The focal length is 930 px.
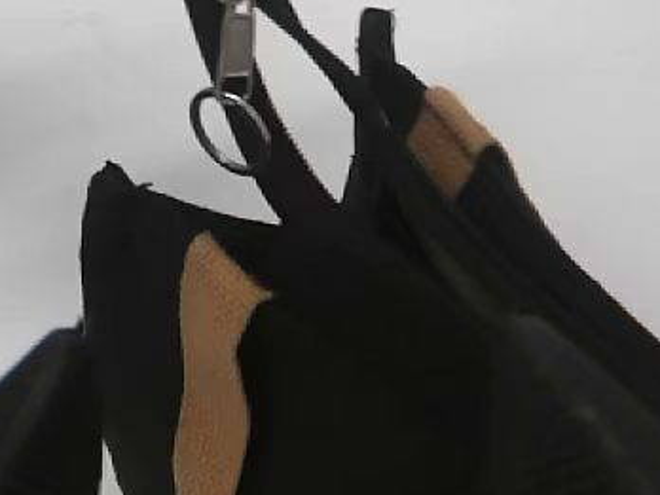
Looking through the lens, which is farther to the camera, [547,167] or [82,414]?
[547,167]

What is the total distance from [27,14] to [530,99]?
0.30 metres

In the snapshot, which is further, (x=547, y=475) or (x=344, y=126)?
(x=344, y=126)

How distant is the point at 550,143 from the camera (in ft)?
1.63

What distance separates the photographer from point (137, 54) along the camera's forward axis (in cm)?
53.4

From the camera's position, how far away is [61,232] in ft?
1.50

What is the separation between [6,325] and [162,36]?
203 mm

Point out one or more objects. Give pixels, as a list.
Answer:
- bag (361, 416)

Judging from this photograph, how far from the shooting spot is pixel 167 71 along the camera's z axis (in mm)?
526

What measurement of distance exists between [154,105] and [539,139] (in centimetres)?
21.0

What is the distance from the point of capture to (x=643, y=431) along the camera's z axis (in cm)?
9.2

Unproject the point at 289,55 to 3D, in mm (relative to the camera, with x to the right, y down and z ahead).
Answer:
(-24, -111, 532)

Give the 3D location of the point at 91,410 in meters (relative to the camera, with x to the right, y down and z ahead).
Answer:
(-0.029, 0.020, 0.114)

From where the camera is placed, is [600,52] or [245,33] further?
[600,52]

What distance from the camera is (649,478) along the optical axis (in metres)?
0.08

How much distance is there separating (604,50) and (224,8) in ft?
1.28

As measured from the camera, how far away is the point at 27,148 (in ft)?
1.61

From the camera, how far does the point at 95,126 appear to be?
1.644ft
